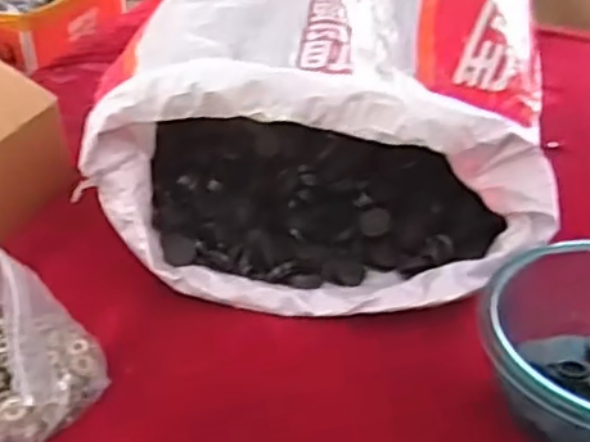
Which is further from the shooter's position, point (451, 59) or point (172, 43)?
point (451, 59)

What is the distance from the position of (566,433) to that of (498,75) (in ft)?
1.428

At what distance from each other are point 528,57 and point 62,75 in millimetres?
742

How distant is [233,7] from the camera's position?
2.716ft

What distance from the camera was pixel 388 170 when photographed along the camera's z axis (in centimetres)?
86.8

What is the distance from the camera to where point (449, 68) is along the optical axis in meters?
0.902

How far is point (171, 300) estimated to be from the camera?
0.746 metres

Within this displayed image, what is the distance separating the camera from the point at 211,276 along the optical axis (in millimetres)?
753

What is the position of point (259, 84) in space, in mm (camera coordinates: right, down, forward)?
(-35, -120, 687)

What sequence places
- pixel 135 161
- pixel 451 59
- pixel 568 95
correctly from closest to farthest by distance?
1. pixel 135 161
2. pixel 451 59
3. pixel 568 95

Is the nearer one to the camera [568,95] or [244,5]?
[244,5]

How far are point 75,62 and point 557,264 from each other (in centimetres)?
91.5

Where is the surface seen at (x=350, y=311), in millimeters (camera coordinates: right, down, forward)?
(50, 87, 725)

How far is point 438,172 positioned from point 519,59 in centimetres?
18.9

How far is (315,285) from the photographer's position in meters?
0.758

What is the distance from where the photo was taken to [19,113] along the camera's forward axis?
83.8 cm

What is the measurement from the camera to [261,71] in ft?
2.275

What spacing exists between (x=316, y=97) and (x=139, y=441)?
33.8 cm

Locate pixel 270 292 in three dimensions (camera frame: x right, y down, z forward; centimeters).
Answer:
(-2.6, 7.0, 73.7)

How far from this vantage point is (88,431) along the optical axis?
0.599 metres

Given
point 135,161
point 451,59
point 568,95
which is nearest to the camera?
point 135,161

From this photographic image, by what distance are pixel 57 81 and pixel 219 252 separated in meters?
0.638
